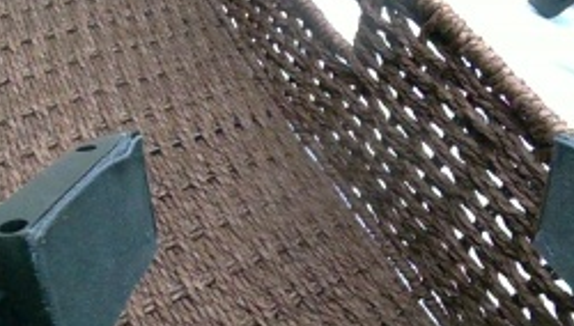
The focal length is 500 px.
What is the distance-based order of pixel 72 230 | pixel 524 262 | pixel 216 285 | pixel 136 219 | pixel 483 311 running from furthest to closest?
pixel 216 285 → pixel 483 311 → pixel 524 262 → pixel 136 219 → pixel 72 230

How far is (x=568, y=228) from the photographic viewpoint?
0.09 meters

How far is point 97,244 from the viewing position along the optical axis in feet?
0.27

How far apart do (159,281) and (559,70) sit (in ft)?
0.99

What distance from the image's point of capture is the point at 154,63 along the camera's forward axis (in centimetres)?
29.6

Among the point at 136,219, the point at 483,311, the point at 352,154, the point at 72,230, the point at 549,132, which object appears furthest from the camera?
the point at 352,154

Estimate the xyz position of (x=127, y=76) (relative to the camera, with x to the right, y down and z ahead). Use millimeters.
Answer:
(-88, -47, 287)

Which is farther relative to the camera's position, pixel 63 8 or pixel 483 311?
pixel 63 8

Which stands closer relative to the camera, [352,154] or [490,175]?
[490,175]

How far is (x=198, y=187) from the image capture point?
248 millimetres

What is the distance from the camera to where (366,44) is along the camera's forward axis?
20.4 cm

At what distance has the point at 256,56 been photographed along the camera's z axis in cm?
29.8

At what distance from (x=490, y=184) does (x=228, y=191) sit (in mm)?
129

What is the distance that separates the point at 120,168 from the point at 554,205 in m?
0.08

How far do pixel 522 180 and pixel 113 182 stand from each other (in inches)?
4.71

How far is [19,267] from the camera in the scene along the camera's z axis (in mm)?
68

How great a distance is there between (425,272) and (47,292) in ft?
0.57

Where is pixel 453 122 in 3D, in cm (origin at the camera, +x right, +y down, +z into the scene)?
(5.8, -1.4, 17.1)

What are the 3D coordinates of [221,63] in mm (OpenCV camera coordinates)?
(-38, -58, 302)

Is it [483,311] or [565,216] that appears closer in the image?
[565,216]

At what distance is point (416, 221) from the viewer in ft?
0.69

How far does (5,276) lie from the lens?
0.07 metres

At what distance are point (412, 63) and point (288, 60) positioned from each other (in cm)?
9.9
